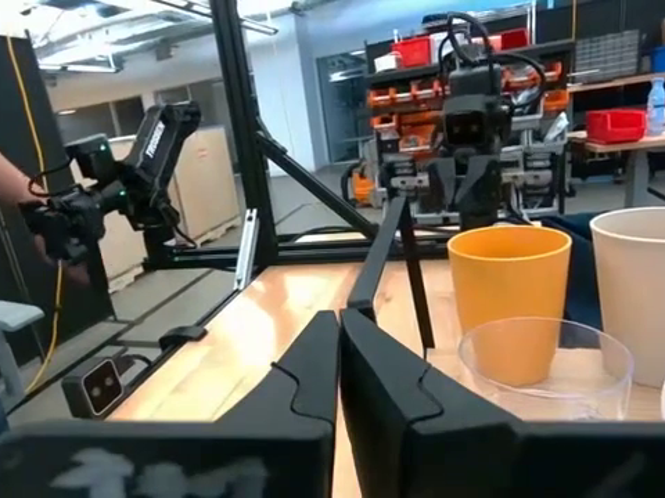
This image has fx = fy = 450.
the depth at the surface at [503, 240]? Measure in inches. 13.9 inches.
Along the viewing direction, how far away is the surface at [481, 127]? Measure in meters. 0.502 meters.
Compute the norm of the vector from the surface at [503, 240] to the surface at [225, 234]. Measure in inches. 173.0 inches.
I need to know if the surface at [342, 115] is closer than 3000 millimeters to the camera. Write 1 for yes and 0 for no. 0
